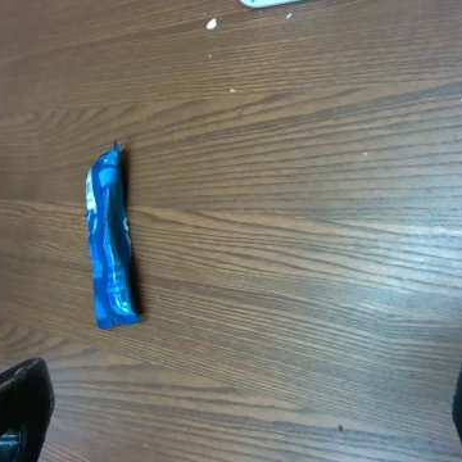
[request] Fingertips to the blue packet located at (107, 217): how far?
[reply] 0.379 m.
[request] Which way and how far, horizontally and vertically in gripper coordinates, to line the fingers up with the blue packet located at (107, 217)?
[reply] Left: 0.154 m, down: 0.100 m.
